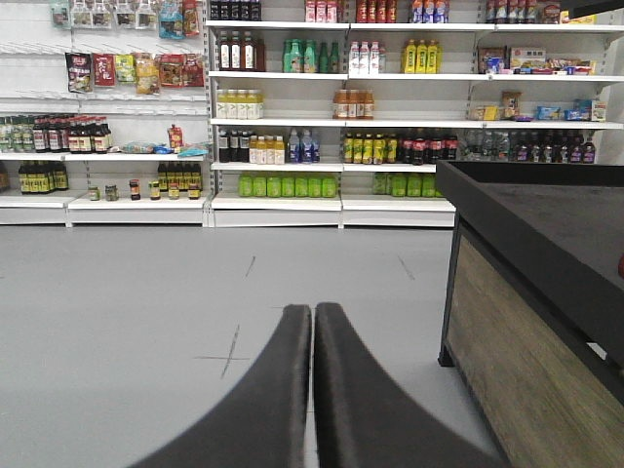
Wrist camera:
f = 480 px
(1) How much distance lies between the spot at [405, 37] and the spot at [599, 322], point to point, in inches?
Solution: 110.7 inches.
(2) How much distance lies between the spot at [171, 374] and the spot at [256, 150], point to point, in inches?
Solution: 70.0 inches.
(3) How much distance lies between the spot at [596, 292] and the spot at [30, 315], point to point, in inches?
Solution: 81.6 inches.
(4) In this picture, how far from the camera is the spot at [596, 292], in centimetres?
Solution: 72.4 centimetres.
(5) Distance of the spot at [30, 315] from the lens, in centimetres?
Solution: 202.9 centimetres.
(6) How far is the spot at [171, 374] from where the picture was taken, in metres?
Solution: 1.648 metres.
